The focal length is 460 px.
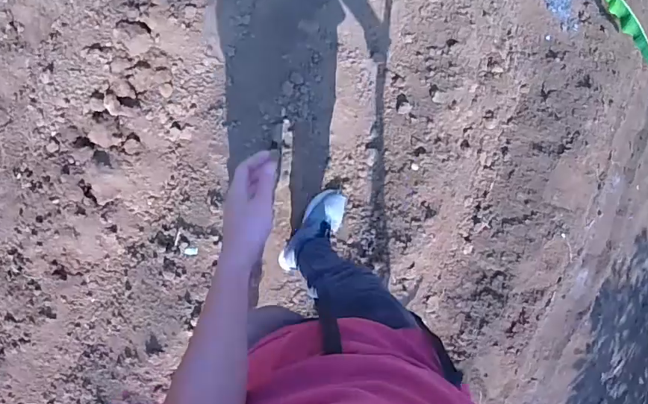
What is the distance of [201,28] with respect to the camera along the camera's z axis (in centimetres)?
123.2

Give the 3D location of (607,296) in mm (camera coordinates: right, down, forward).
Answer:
(1175, 349, 1590)

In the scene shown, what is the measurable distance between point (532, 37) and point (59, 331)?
1907 mm

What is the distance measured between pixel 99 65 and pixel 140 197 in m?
0.403

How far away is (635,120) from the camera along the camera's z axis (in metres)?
1.559

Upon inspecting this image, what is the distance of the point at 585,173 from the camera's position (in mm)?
1509

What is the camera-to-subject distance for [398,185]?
1.417 m

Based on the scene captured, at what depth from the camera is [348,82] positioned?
1377 millimetres

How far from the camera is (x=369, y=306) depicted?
0.717 meters

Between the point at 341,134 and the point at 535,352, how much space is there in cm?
106.2

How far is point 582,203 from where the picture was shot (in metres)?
1.509

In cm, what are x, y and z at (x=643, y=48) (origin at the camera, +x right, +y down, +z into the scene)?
(118.3, -58.4, 131.6)

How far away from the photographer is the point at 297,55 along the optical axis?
1258mm

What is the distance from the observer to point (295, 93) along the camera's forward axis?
1223 millimetres

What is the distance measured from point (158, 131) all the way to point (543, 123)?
1302 mm

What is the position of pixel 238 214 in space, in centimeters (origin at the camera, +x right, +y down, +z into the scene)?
(-10.6, 1.5, 56.9)
